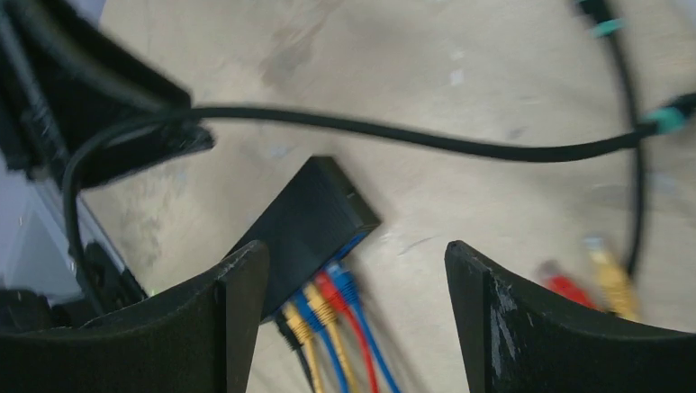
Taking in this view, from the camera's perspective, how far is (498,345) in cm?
9.2

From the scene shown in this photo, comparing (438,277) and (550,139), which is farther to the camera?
(438,277)

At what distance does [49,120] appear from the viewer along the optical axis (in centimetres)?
18.3

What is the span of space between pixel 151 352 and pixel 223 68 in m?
0.347

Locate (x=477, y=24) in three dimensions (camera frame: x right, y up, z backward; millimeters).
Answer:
(81, 108, -244)

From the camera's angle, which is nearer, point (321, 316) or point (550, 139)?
point (550, 139)

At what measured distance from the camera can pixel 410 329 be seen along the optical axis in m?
0.277

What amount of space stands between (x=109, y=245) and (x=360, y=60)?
40.4 cm

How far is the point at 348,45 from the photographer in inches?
11.62

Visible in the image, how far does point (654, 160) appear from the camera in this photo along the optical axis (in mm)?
198

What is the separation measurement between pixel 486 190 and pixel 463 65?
82 mm

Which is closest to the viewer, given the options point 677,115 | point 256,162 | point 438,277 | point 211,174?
point 677,115

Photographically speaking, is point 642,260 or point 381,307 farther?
point 381,307

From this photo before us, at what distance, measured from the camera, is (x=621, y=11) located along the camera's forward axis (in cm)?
20.4

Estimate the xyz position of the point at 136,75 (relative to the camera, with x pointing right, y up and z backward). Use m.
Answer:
(-0.134, 0.077, -0.253)

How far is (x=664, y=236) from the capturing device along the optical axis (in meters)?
0.196

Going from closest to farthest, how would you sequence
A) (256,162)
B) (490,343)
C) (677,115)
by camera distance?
(490,343), (677,115), (256,162)

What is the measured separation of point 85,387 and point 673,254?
0.249 m

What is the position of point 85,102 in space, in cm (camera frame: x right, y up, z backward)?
(-12.8, 4.6, -19.4)

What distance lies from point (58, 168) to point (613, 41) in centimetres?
29.2

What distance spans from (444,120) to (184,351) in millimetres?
220

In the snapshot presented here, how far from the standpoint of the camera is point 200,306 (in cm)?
8.5

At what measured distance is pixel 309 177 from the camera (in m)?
0.285
